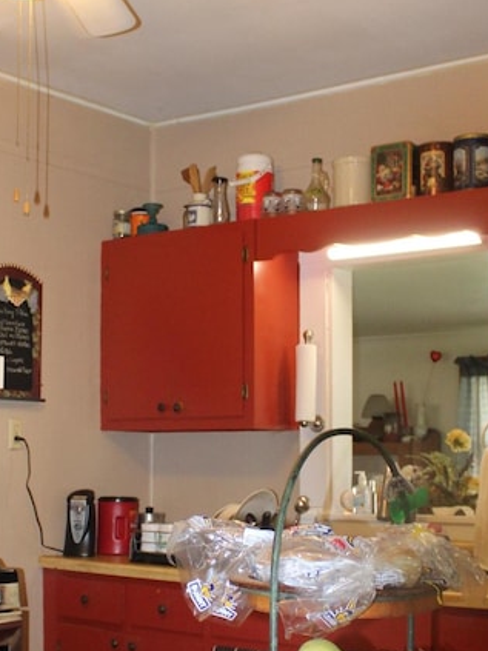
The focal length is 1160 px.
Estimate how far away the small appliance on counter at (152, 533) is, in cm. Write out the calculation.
Endpoints: (152, 507), (152, 564)
Actual size ≈ 20.1 cm
Size in the image = 564 - 507 = 57 px
Distance from the camera = focal length × actual size / size in the image = 1160 × 20.1 / 57 = 409.1 cm
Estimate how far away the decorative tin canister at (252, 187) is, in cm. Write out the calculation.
Endpoints: (254, 153), (254, 219)
Actual size ≈ 23.9 cm
Size in the image = 219 - 153 = 66 px
Distance from the camera = focal length × actual size / size in the image = 1160 × 23.9 / 66 = 420.1 cm
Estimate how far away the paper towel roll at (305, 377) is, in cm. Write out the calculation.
Endpoints: (306, 339), (305, 426)
Actual size ≈ 30.4 cm
Size in the image = √((306 - 305)² + (426 - 339)²) = 87 px
Distance from the camera = focal length × actual size / size in the image = 1160 × 30.4 / 87 = 405.3 cm
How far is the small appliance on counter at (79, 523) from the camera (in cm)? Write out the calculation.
Endpoints: (81, 489), (79, 558)
Actual size ≈ 25.2 cm
Size in the image = √((81 - 79)² + (558 - 489)²) = 69 px
Distance from the camera = focal length × actual size / size in the image = 1160 × 25.2 / 69 = 423.7 cm
